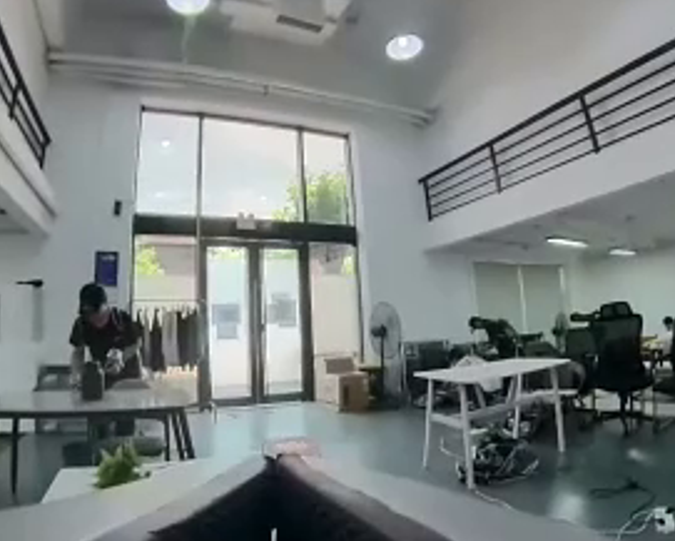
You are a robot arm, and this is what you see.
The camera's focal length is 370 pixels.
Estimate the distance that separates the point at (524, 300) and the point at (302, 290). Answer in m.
4.57 m

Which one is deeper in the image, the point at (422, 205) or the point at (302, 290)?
The point at (422, 205)

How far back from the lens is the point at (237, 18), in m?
4.33 m

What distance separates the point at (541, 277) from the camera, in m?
7.21 m

